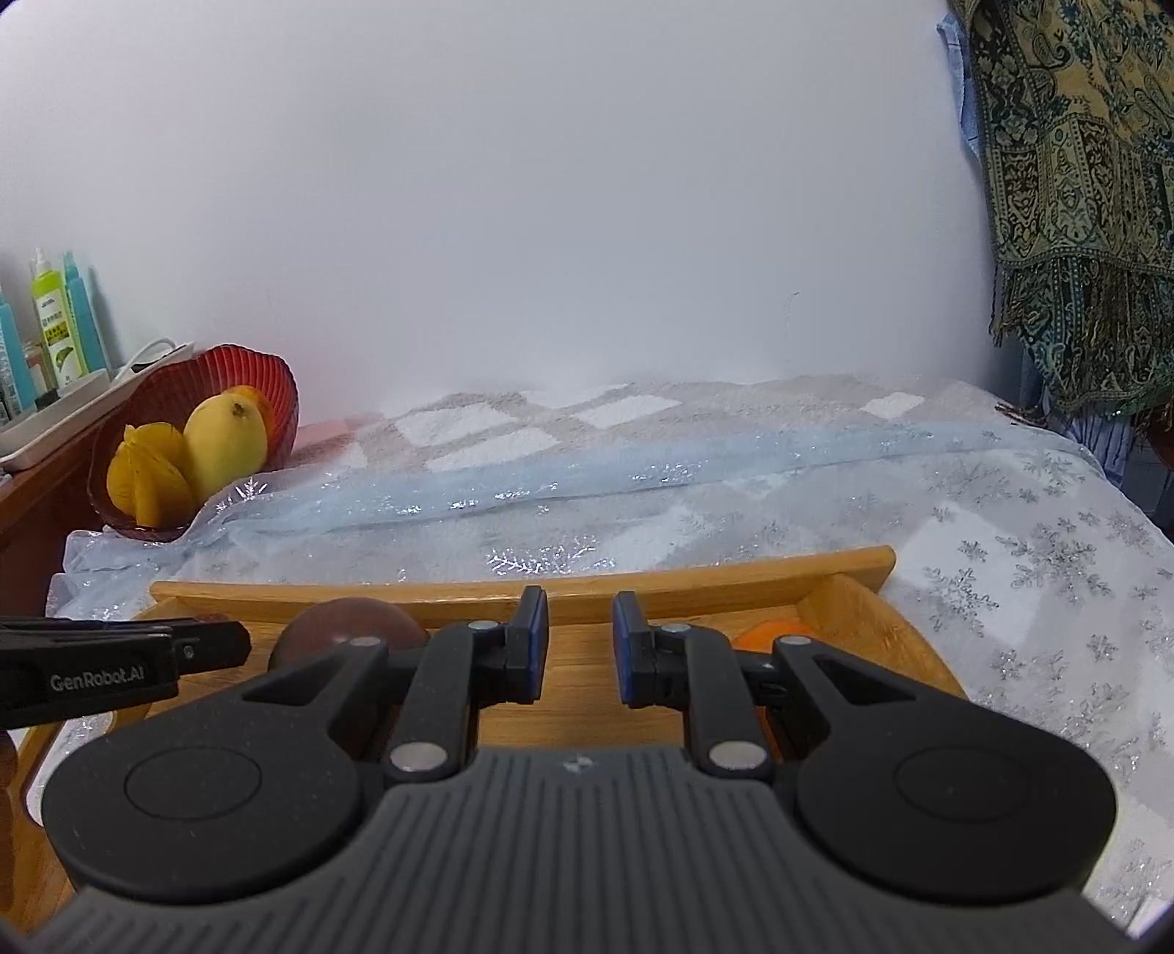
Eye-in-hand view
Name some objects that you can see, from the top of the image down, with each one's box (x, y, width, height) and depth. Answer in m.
1. red glass bowl: [88, 345, 211, 197], 0.426 m
2. yellow pear: [183, 392, 85, 111], 0.335 m
3. yellow pear: [106, 435, 90, 93], 0.303 m
4. wooden tray: [0, 547, 963, 384], 0.186 m
5. brown round object: [269, 597, 159, 73], 0.162 m

